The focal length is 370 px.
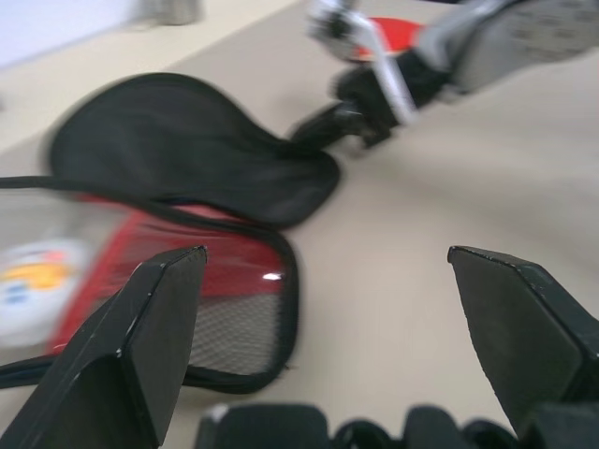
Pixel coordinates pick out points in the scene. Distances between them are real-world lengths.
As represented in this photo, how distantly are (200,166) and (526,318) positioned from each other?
30.1cm

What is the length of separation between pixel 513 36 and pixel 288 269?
0.22m

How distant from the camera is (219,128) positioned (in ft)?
1.22

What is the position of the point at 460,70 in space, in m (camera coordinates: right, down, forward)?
(0.120, -0.120, 0.281)

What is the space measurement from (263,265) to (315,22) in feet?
0.65

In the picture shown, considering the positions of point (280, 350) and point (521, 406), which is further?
point (280, 350)

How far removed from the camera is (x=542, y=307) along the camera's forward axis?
0.07m

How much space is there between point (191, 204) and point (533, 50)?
270 millimetres

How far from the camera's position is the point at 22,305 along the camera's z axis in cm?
23.1

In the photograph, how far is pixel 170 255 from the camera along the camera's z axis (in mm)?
87

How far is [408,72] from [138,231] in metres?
0.23

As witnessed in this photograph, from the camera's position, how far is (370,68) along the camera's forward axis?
29.0 centimetres

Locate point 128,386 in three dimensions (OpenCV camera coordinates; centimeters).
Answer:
(-2.9, 2.6, 6.1)

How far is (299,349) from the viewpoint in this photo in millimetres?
213

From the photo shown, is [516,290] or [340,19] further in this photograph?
[340,19]

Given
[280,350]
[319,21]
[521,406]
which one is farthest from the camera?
[319,21]

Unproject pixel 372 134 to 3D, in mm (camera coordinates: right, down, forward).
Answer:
(60, -81, 318)

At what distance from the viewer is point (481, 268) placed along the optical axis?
8.9 centimetres

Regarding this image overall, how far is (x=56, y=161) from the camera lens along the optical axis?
1.079 feet

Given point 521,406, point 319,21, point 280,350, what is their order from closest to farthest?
point 521,406 → point 280,350 → point 319,21

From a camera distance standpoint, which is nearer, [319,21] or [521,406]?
[521,406]

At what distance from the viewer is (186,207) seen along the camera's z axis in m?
0.28

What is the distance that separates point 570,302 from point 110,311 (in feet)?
0.27
